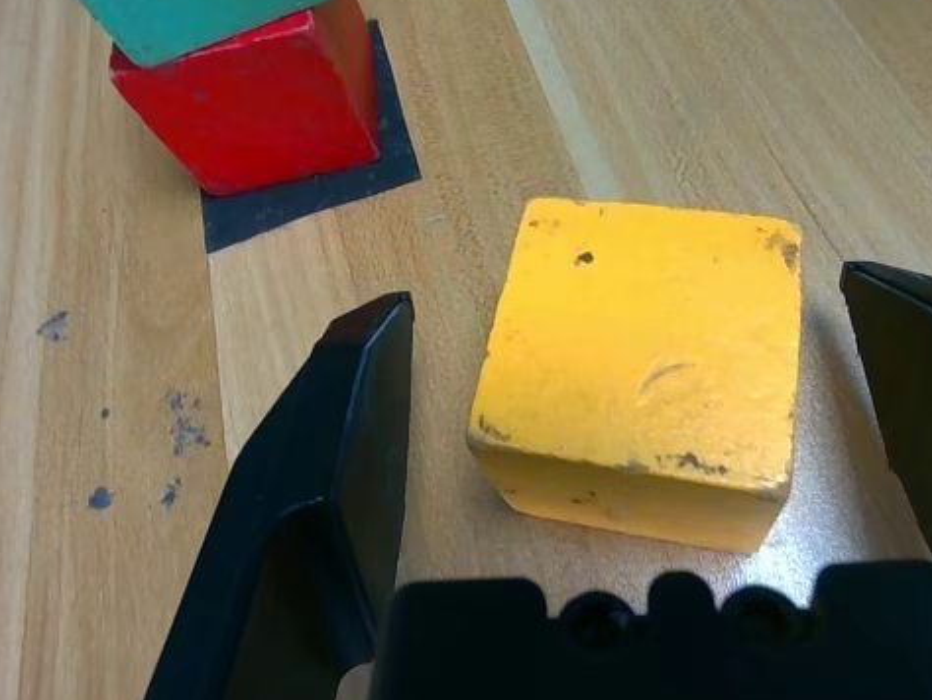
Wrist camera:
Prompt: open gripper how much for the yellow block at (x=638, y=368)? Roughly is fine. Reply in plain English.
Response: 0.04 m wide.

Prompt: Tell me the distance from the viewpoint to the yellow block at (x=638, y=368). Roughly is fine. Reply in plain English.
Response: About 0.10 m from the camera.

